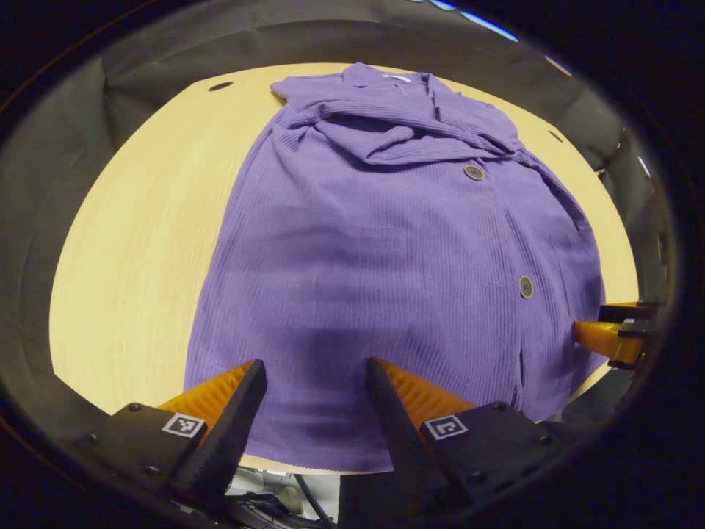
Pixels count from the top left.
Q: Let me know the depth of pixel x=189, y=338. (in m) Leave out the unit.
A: 0.139
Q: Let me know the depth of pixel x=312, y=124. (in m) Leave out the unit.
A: 0.212
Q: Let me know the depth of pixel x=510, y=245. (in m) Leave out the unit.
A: 0.182
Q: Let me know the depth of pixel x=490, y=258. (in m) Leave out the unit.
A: 0.177
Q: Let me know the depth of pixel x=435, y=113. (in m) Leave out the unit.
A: 0.232
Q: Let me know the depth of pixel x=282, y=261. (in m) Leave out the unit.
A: 0.167
